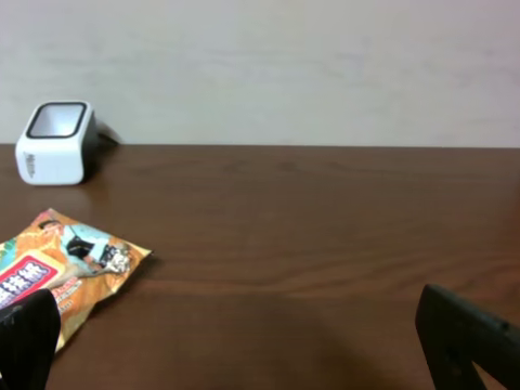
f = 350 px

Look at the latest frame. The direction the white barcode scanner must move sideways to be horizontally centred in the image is right.
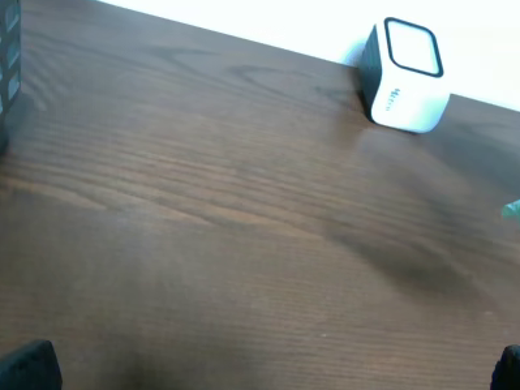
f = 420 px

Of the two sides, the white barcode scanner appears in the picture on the right.
